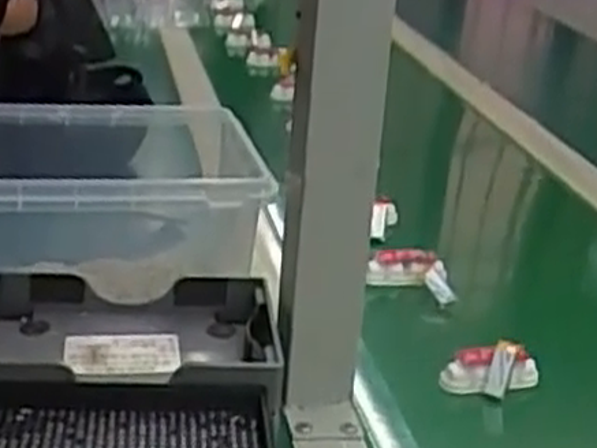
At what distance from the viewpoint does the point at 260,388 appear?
0.495 meters

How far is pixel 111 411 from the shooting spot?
0.487 metres

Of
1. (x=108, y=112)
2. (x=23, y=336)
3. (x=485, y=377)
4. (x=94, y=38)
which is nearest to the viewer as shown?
(x=23, y=336)

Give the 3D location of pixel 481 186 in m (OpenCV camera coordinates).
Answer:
(0.424, -0.087, 2.419)

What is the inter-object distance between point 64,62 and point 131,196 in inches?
11.41

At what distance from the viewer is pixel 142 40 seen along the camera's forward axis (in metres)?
1.495

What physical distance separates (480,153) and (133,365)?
1.960m

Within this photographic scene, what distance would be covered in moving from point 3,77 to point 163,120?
0.199 m

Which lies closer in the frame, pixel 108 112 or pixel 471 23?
pixel 108 112

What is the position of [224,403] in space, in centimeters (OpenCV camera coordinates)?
(-3.5, 8.5, 49.3)

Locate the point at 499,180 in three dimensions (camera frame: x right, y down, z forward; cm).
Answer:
(45.2, -9.7, 234.7)

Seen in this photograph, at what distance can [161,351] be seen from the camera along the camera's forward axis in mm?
555

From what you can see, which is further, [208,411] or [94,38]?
[94,38]

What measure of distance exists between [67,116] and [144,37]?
804mm

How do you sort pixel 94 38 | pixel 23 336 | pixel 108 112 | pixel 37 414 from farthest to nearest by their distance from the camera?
pixel 94 38 > pixel 108 112 > pixel 23 336 > pixel 37 414

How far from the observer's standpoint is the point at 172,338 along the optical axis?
560mm

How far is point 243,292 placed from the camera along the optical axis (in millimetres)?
583

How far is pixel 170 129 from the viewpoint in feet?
2.350

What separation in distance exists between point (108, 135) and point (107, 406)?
280 millimetres

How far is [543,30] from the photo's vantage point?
271.0 centimetres

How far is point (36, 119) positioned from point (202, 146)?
0.115 metres

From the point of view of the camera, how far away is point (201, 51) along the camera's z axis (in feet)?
4.985

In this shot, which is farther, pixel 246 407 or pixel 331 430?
pixel 331 430
